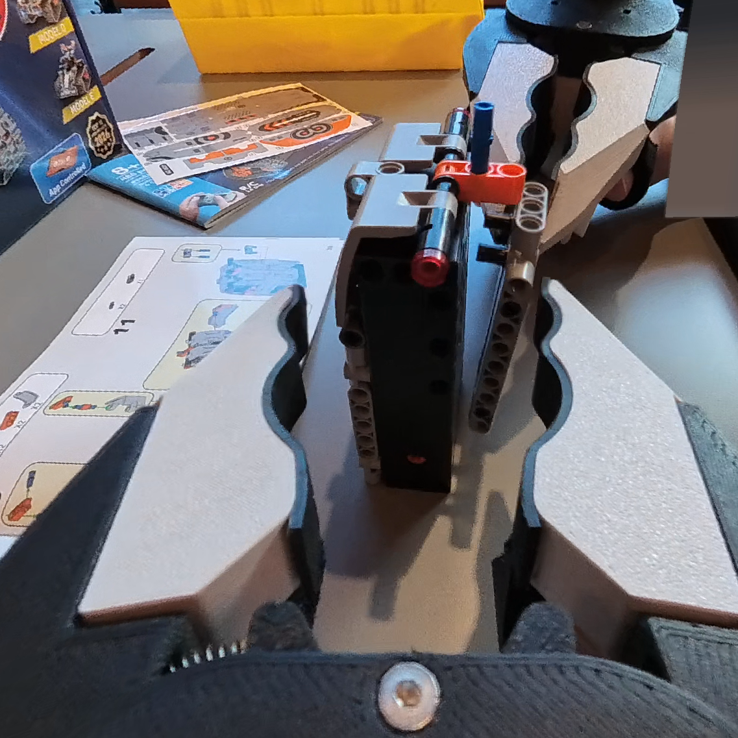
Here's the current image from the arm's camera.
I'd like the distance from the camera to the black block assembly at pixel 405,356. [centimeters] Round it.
Maybe 14 centimeters.
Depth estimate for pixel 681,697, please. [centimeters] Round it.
Roughly 5 centimeters.
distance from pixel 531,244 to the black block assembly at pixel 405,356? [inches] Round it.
2 inches or so.
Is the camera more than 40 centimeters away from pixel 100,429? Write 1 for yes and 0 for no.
0
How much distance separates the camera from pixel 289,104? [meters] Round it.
That's 0.45 meters.
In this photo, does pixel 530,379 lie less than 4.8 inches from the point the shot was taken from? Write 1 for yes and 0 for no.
0
